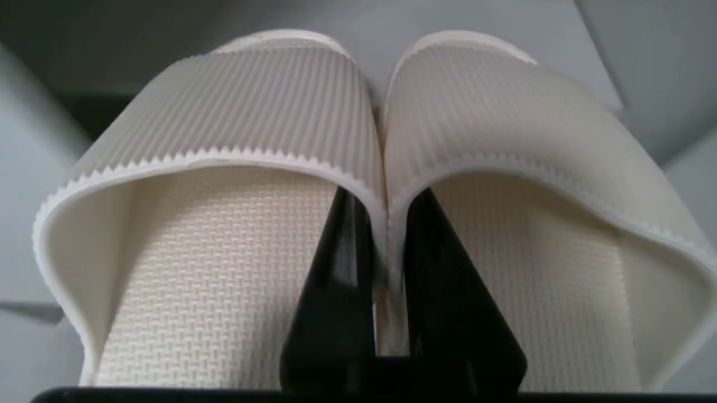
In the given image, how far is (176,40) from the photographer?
21.7 centimetres

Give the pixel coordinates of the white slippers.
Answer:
(224, 123)
